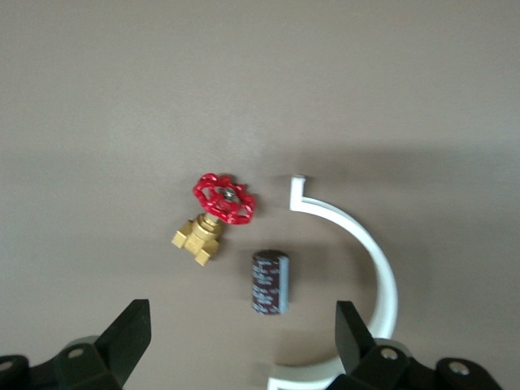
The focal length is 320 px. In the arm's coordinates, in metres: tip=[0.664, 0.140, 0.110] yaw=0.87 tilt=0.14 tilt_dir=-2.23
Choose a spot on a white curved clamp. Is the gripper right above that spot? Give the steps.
White curved clamp: at (383, 269)
Going straight down, the gripper lands at: (264, 267)
Error right in the picture ≈ 0.091 m
Error up in the picture ≈ -0.002 m
Picture right, in the arm's axes = (cos(yaw), sin(yaw)) = (cos(0.87), sin(0.87)) = (0.645, 0.764)
Picture up, in the arm's axes = (-sin(yaw), cos(yaw)) = (-0.764, 0.645)
Move = error right × picture right + error up × picture up = 0.091 × (0.645, 0.764) + (-0.002) × (-0.764, 0.645) = (0.060, 0.068) m
New position = tip + move = (0.664, 0.140) + (0.060, 0.068) = (0.724, 0.208) m
Distance to move = √(0.060² + 0.068²) = 0.091 m
Lined up (within 0.02 m)? 0.091 ≥ 0.02, so no
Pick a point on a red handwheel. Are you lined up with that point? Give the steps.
Red handwheel: at (216, 212)
Going straight down, the gripper lands at: (264, 267)
Error right in the picture ≈ -0.031 m
Error up in the picture ≈ 0.047 m
Picture right, in the arm's axes = (cos(yaw), sin(yaw)) = (cos(0.87), sin(0.87)) = (0.645, 0.764)
Picture up, in the arm's axes = (-sin(yaw), cos(yaw)) = (-0.764, 0.645)
Move = error right × picture right + error up × picture up = -0.031 × (0.645, 0.764) + 0.047 × (-0.764, 0.645) = (-0.056, 0.007) m
New position = tip + move = (0.664, 0.140) + (-0.056, 0.007) = (0.608, 0.147) m
Distance to move = √((-0.056)² + 0.007²) = 0.056 m
Lined up (within 0.02 m)? 0.056 ≥ 0.02, so no
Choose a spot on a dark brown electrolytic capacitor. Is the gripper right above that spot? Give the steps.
Dark brown electrolytic capacitor: at (270, 281)
Going straight down, the gripper lands at: (264, 267)
Error right in the picture ≈ 0.004 m
Error up in the picture ≈ -0.011 m
Picture right, in the arm's axes = (cos(yaw), sin(yaw)) = (cos(0.87), sin(0.87)) = (0.645, 0.764)
Picture up, in the arm's axes = (-sin(yaw), cos(yaw)) = (-0.764, 0.645)
Move = error right × picture right + error up × picture up = 0.004 × (0.645, 0.764) + (-0.011) × (-0.764, 0.645) = (0.011, -0.004) m
New position = tip + move = (0.664, 0.140) + (0.011, -0.004) = (0.675, 0.136) m
Distance to move = √(0.011² + (-0.004)²) = 0.012 m
Lined up (within 0.02 m)? 0.012 < 0.02, so yes
